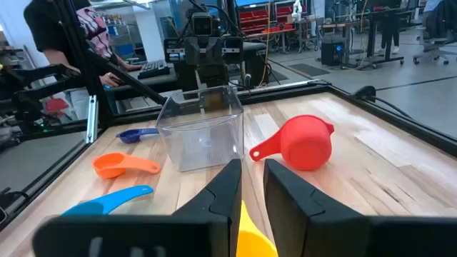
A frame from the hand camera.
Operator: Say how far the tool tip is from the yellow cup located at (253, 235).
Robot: 14.8 cm
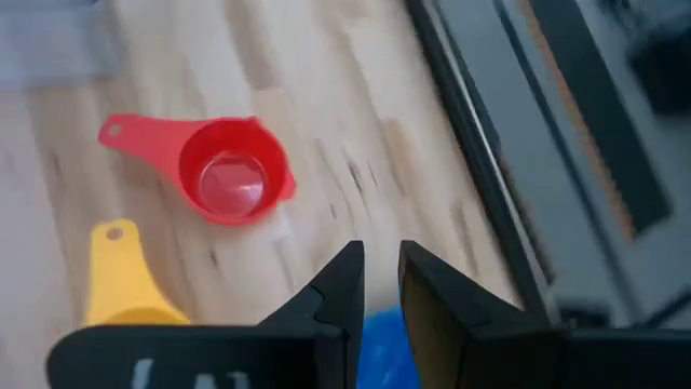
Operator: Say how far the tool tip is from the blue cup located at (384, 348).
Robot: 22.2 cm
